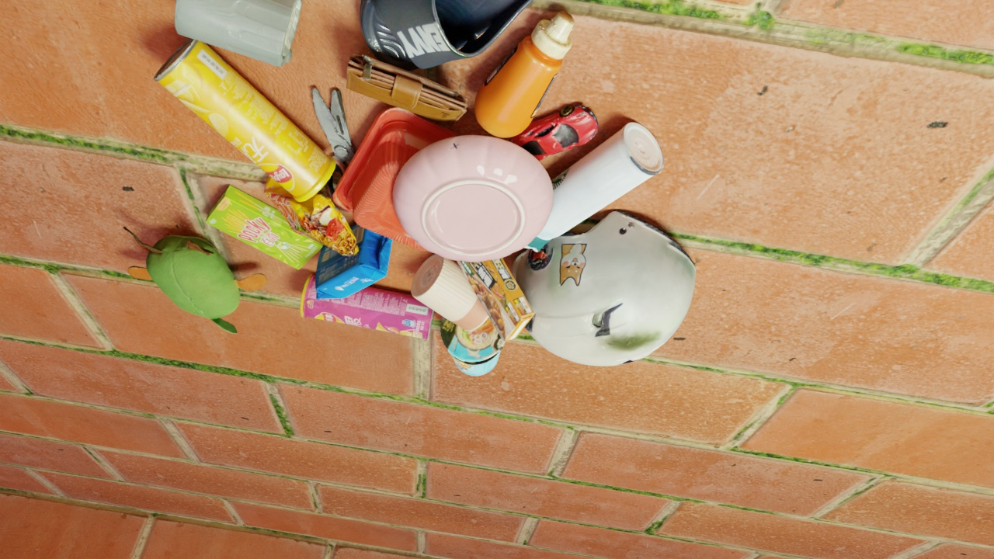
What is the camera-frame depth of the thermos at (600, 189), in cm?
88.1
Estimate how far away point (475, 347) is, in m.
1.13
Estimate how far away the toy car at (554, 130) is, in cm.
83.2
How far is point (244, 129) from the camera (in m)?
0.81
